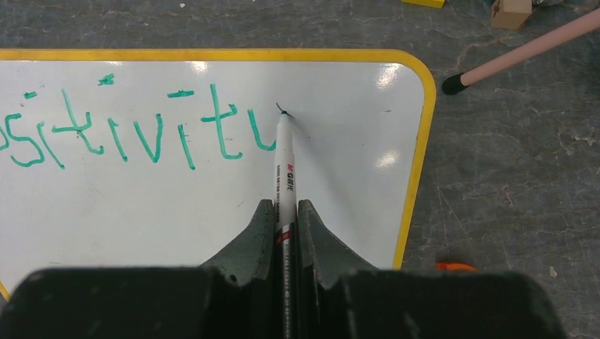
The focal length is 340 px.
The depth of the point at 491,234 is 35.0 cm.
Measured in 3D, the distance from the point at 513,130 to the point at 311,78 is 30.4 cm.
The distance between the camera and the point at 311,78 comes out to 17.5 cm.
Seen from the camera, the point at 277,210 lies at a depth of 12.7 cm.
